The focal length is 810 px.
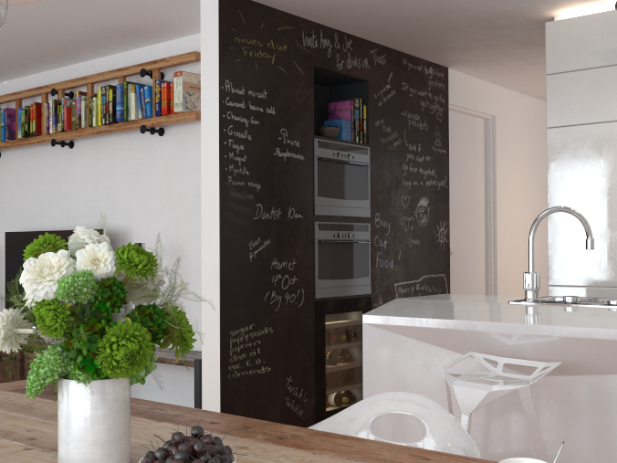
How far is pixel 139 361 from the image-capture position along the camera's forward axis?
141 cm

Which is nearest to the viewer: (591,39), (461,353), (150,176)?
(461,353)

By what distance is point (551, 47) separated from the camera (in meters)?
4.71

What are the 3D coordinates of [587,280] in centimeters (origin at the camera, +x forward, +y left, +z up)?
(456, -157, -28)

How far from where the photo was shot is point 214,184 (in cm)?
429

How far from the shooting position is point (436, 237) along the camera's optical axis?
19.8ft

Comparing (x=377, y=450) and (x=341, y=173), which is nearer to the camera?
(x=377, y=450)

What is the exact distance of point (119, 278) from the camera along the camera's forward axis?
152 cm

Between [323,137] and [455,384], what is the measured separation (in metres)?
2.61

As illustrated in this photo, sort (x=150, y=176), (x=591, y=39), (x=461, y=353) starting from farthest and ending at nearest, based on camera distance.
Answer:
(x=150, y=176), (x=591, y=39), (x=461, y=353)

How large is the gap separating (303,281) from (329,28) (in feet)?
5.19

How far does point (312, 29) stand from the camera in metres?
4.90

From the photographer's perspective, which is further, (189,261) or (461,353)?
(189,261)

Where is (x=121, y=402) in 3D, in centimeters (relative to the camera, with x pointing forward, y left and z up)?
(147, 34, -31)

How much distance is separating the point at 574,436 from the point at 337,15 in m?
2.93

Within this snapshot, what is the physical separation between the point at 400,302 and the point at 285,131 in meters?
1.56

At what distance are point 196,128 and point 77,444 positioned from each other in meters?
3.89

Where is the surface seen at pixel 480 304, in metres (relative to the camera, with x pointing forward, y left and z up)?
(3.33, -0.71, -0.30)

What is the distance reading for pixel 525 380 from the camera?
2664mm

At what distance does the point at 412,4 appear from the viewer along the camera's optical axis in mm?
4577

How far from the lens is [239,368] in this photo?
4.36 metres

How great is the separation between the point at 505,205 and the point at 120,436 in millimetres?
5882
